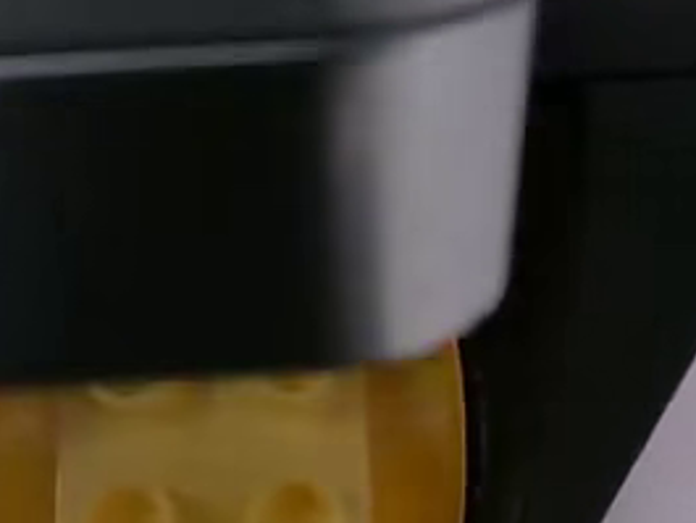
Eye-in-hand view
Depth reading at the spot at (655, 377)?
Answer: 94 millimetres
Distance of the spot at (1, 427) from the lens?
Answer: 98 millimetres
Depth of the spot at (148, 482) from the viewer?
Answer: 95 millimetres
